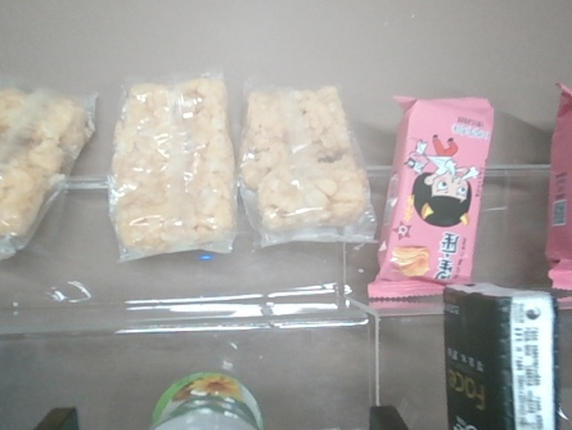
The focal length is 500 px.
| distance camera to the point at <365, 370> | 0.325 metres |
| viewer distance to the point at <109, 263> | 0.310 metres |
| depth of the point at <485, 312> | 0.200 metres |
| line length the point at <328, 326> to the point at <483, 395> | 0.135 metres |
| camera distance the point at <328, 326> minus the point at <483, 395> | 0.125 metres |
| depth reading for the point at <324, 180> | 0.277 metres |
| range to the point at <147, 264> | 0.312 metres |
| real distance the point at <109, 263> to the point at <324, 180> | 0.146 metres |
